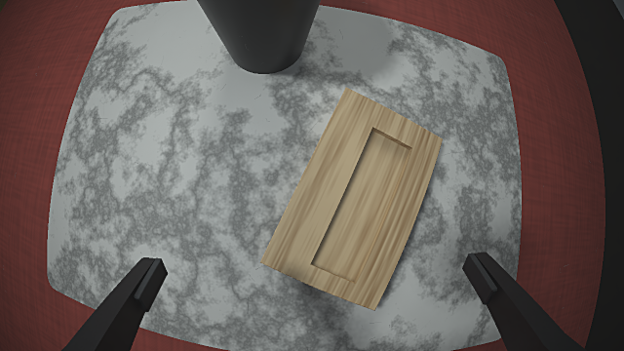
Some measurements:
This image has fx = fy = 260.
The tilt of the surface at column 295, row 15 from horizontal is 82°.
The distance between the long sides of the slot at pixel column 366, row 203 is 0.03 m.
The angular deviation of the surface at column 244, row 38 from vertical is 8°.
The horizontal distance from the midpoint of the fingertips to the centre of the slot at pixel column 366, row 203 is 0.05 m.
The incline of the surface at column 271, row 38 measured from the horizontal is 82°.
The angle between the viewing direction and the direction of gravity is 11°.
